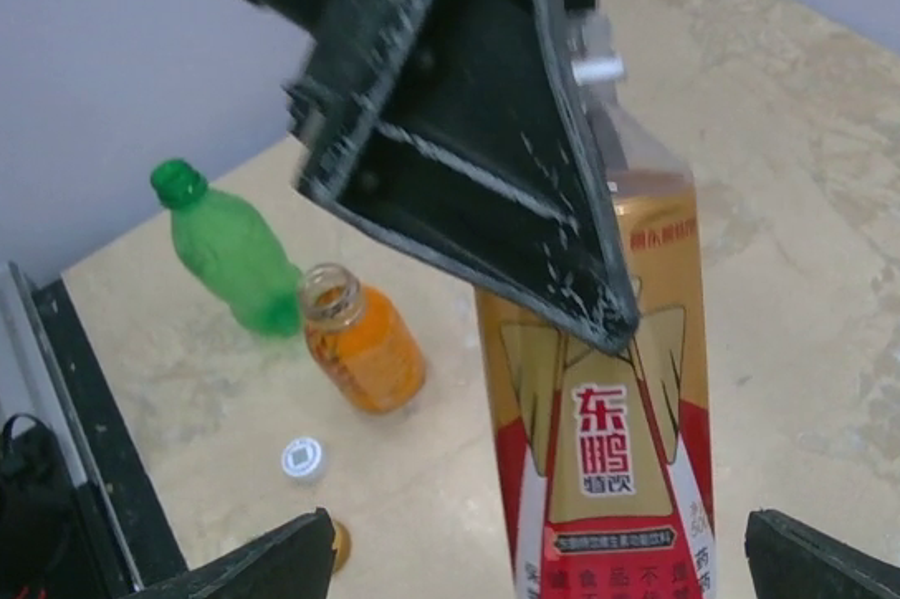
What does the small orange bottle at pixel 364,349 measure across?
0.059 m

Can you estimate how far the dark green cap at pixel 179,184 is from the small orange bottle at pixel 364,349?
0.155 m

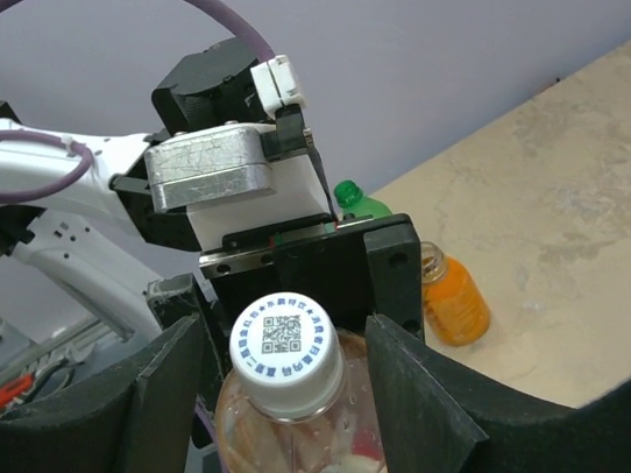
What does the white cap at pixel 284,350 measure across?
0.027 m

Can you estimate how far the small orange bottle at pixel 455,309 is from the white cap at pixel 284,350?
0.405 m

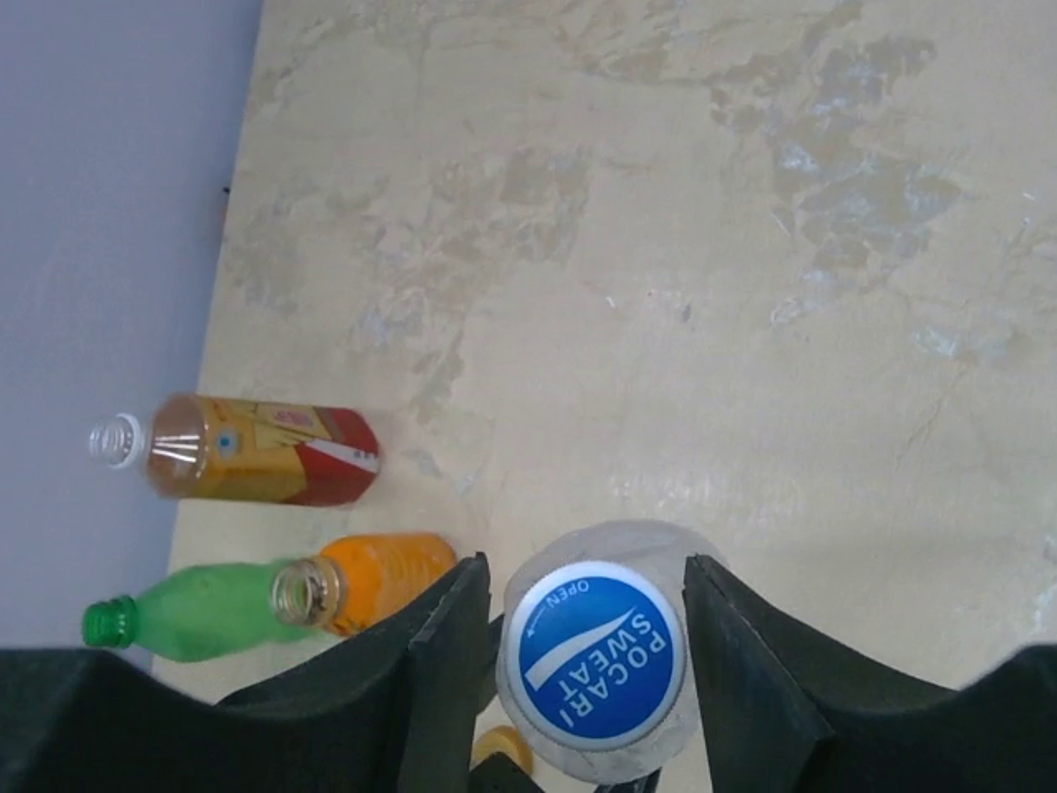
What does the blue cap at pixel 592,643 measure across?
0.032 m

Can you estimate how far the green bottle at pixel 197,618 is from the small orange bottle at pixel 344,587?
0.117 m

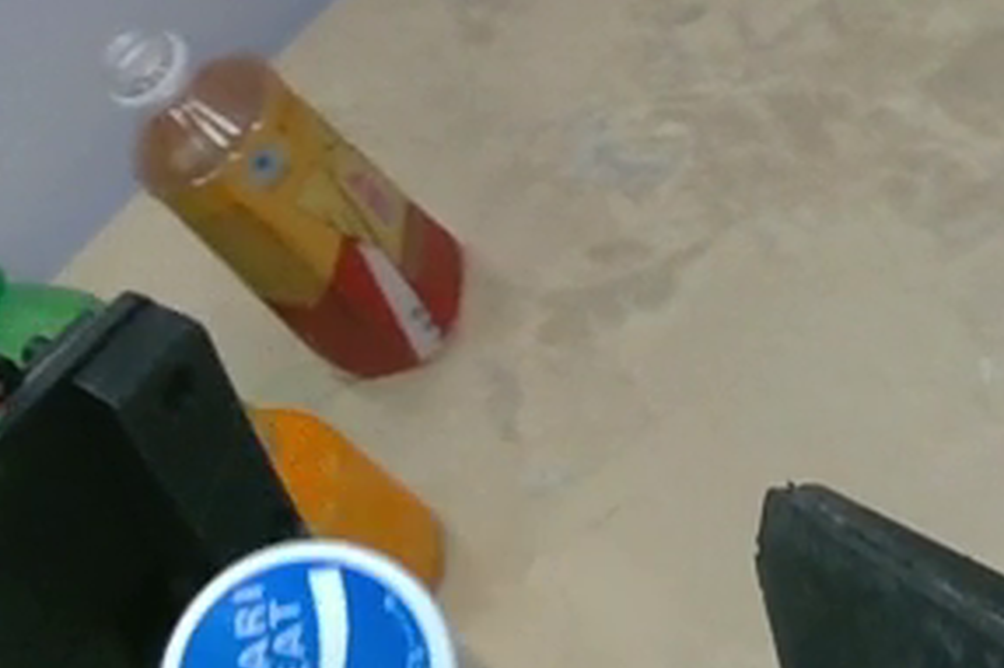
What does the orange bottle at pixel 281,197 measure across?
0.063 m

